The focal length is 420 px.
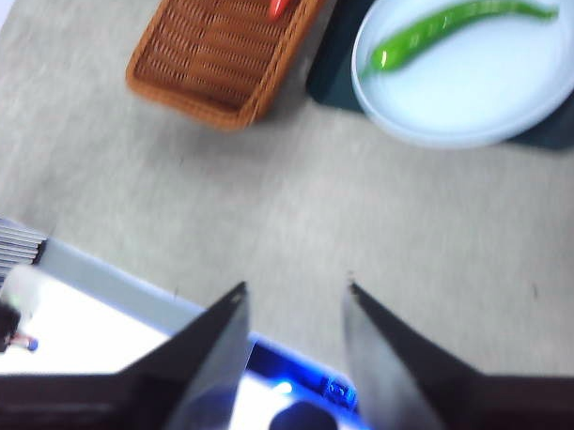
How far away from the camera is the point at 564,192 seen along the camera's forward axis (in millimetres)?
343

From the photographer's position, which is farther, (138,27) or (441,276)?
(138,27)

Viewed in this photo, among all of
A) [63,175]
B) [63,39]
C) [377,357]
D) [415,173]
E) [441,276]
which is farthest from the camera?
[63,39]

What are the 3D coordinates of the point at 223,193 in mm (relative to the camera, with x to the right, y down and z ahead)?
(-72, -24, 480)

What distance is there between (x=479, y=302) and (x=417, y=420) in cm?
30.8

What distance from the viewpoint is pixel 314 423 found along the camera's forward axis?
1.254 ft

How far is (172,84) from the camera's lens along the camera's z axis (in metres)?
0.53

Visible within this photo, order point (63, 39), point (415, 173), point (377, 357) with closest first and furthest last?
1. point (377, 357)
2. point (415, 173)
3. point (63, 39)

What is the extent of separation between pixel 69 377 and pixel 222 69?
0.49 meters

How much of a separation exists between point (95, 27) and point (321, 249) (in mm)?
501

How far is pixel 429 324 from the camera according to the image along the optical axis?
36.2 cm

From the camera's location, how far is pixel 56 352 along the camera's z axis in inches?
20.85

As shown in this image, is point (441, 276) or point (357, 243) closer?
point (441, 276)

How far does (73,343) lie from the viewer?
0.52 m

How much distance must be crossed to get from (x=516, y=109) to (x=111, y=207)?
46.7 centimetres

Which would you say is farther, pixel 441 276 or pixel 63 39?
pixel 63 39

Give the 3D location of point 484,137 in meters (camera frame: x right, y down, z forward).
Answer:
(0.172, -0.068, 0.367)

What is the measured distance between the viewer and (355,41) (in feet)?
1.35

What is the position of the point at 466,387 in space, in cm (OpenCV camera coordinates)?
(2.5, 2.4, 5.9)

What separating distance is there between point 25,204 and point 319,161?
0.44 metres

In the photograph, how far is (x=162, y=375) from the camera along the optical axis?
76 millimetres

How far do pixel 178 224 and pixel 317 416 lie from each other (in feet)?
0.84

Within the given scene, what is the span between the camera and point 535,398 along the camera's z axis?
0.178 ft
